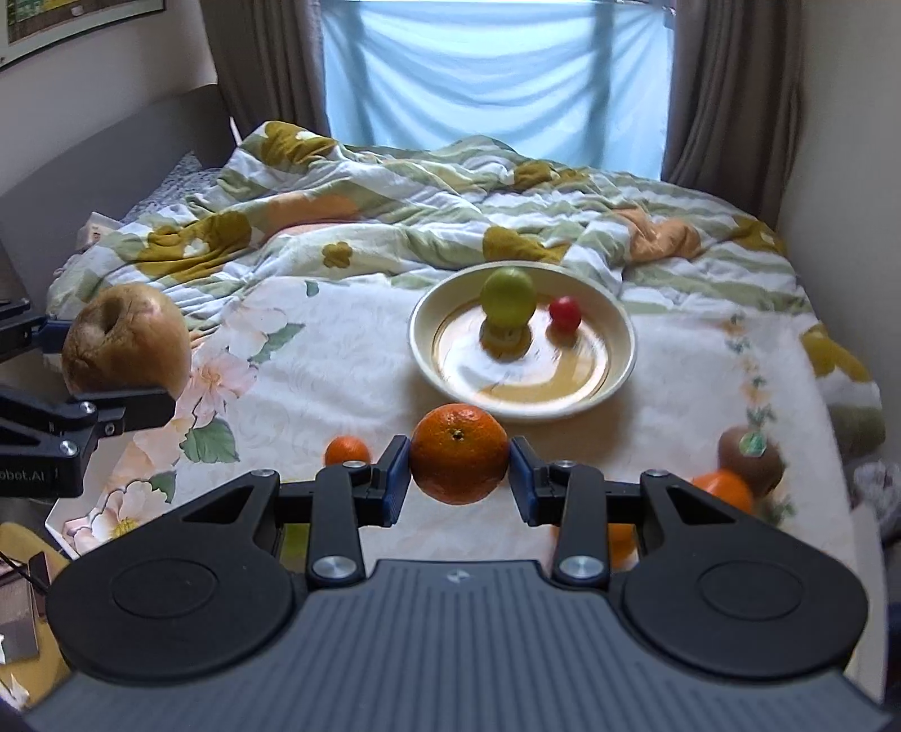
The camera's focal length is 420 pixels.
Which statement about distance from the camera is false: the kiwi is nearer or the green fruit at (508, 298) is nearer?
the green fruit is nearer
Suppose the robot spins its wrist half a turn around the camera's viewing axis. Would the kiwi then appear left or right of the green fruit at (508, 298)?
left
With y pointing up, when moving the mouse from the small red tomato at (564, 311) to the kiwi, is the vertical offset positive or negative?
negative
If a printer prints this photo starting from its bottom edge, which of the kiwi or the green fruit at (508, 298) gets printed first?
the kiwi
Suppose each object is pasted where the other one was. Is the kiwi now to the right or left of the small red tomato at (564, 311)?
left
